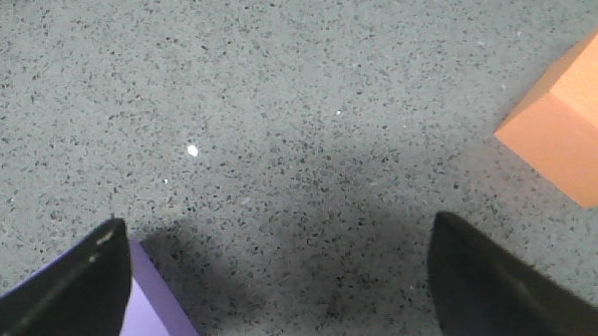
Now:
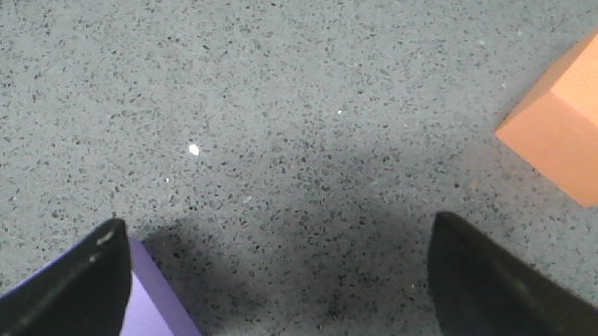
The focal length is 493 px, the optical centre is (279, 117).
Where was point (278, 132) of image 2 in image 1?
[277, 133]
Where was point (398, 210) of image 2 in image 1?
[397, 211]
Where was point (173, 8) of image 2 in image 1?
[171, 9]
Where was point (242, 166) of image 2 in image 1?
[240, 167]
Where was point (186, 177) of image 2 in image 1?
[184, 178]
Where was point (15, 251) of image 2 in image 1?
[13, 252]
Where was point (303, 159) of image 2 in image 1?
[302, 160]
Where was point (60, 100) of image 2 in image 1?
[59, 101]
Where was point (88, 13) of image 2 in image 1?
[87, 14]
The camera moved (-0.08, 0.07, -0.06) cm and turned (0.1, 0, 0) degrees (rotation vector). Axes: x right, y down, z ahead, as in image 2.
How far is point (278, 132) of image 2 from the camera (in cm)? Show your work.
Match in image 1: (277, 133)
Lens distortion: small
Without the rotation = (277, 133) rotated by (-0.1, 0, 0) degrees = (277, 134)
Parallax in y = 134 - 132 = 2 px, too small to triangulate
Depth by eye ~ 27.5 cm
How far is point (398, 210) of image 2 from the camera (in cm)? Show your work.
Match in image 1: (397, 211)
Lens distortion: small
Without the rotation = (397, 211) rotated by (-0.1, 0, 0) degrees = (397, 212)
Parallax in y = 212 - 210 = 2 px, too small to triangulate
Depth by eye ~ 26.2 cm
